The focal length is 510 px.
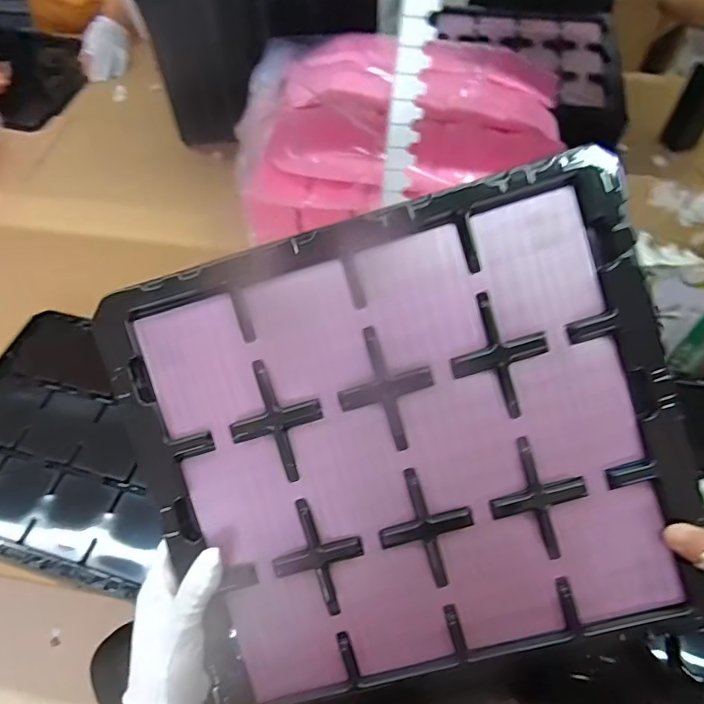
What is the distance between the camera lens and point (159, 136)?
1.100 metres

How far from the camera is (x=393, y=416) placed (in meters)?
0.363

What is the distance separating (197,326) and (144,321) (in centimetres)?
3.7

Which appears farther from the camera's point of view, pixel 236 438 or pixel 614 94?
pixel 614 94

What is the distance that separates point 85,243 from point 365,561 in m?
0.706

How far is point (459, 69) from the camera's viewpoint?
0.761m

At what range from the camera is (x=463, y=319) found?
14.34 inches

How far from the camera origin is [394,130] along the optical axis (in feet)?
1.708

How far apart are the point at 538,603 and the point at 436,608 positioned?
0.073 meters

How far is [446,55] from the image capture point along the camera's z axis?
782 millimetres

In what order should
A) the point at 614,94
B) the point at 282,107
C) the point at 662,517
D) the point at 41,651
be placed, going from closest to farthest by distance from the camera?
the point at 662,517 → the point at 282,107 → the point at 614,94 → the point at 41,651

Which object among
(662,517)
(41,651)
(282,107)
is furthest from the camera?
(41,651)

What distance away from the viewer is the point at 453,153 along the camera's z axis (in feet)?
2.315

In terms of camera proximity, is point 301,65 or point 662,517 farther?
point 301,65

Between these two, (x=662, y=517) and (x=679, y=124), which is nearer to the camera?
(x=662, y=517)

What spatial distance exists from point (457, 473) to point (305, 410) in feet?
0.387

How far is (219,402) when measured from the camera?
0.368 meters

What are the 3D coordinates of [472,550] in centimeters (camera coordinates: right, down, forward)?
(8.7, 14.5, 35.3)

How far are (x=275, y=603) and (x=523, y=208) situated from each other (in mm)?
331

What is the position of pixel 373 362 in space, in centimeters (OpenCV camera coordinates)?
(1.5, 1.0, 36.7)

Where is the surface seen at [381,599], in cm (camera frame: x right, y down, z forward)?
(2.2, 18.5, 35.6)

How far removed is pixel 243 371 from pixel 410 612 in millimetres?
217

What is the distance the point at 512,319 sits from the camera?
36.7 cm
